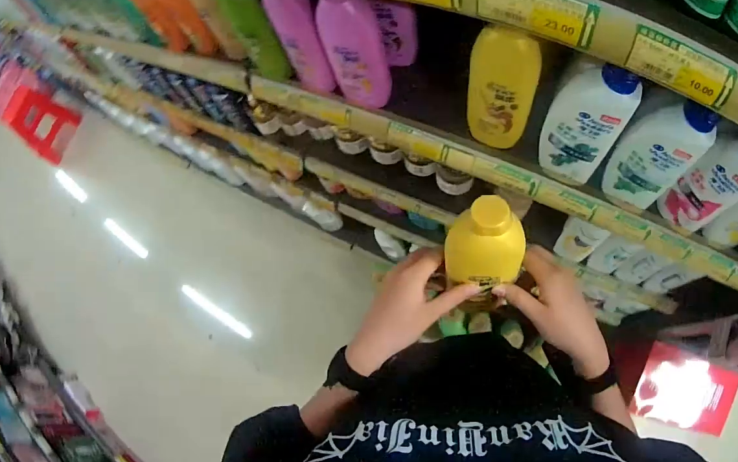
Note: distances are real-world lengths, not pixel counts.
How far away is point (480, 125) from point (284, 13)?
10.73 inches

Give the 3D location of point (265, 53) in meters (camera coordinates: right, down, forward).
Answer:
(-0.152, -0.254, 0.523)

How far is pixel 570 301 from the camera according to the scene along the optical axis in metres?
0.341

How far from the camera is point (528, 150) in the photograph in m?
0.452

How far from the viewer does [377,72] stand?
46.3 centimetres

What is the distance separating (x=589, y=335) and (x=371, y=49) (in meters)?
0.389

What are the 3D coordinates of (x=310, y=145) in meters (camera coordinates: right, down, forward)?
(-0.127, -0.183, 0.841)

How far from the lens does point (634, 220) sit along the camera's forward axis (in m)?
0.424

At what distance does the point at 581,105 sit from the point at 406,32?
267 mm

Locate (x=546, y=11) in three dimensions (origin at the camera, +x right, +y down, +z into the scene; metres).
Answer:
(0.126, -0.151, 0.229)

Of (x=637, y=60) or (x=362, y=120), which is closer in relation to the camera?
(x=637, y=60)

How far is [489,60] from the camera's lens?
13.79 inches

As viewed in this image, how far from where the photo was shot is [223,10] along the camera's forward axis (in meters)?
0.479

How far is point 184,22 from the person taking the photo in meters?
0.563

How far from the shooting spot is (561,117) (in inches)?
14.11

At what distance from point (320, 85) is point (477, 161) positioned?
0.247 metres

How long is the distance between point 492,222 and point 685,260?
0.379 meters

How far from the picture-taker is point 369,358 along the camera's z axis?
0.369m

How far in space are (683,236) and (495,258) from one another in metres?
0.306
